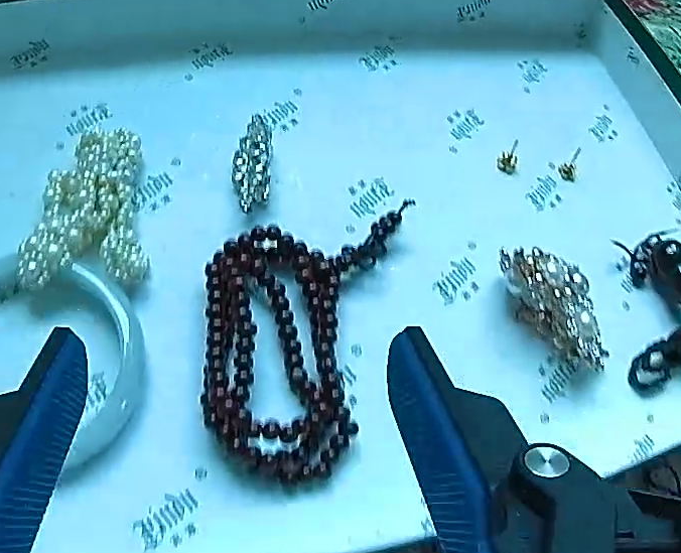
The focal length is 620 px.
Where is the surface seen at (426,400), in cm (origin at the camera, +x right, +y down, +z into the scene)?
(1.4, 2.0, 10.1)

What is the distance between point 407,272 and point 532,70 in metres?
0.14

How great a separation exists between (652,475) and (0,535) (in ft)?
0.64

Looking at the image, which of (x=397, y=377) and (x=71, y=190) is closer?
(x=397, y=377)

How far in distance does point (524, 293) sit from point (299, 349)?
7.6cm

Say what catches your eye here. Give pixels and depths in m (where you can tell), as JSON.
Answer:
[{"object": "rhinestone clip", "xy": [255, 162], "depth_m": 0.209}, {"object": "pearl strand", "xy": [94, 208]}, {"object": "white shallow tray", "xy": [240, 11], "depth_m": 0.237}, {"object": "black corded pendant", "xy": [674, 269], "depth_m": 0.215}]

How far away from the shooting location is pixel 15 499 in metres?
0.07

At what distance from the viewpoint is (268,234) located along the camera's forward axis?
0.628 feet

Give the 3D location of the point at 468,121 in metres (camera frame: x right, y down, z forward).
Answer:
(0.055, -0.063, 0.250)

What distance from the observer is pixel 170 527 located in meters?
0.15

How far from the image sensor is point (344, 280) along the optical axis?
0.20 meters

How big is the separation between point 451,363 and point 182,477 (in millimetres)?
89

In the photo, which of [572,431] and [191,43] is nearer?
[572,431]

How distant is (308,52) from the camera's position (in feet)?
0.83

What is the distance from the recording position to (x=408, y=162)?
23.2 cm

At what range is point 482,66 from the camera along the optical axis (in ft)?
0.88

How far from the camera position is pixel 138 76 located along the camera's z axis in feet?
0.75

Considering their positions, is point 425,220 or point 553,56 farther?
point 553,56
